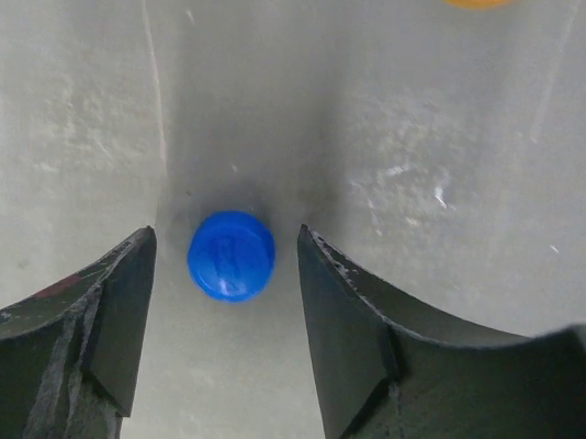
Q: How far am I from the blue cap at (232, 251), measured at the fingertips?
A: 0.7 cm
